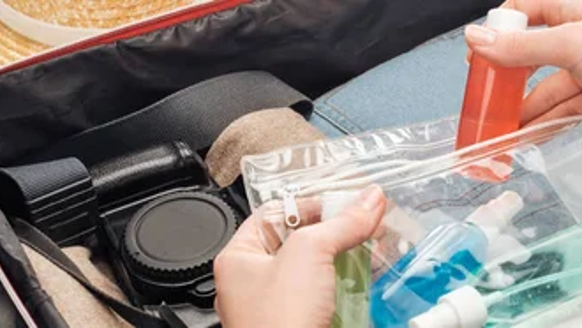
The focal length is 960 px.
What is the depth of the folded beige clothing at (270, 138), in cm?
68.4
